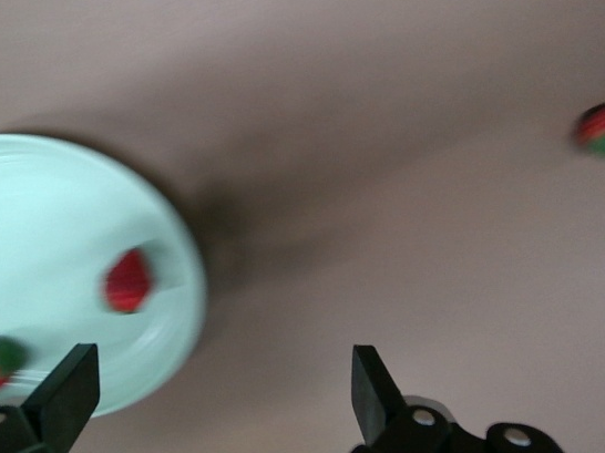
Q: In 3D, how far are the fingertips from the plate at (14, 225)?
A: 169 millimetres
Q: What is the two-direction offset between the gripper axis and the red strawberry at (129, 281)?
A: left: 65 millimetres, up: 0 millimetres
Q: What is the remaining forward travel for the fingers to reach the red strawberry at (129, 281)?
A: 93 millimetres
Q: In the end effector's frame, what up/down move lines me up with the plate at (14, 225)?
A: up: 34 millimetres
